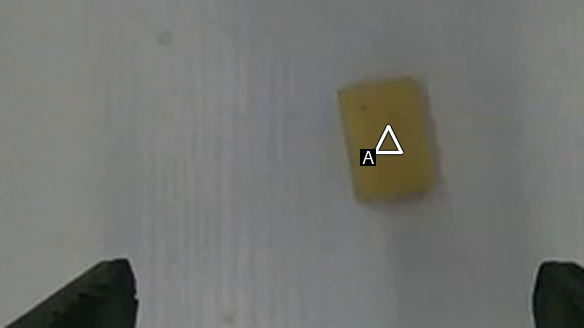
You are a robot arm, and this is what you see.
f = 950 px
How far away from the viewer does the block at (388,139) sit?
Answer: The distance from the camera to the block at (388,139) is 26.0 centimeters.
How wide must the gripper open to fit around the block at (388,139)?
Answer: The true width of the block at (388,139) is 2.5 centimeters.
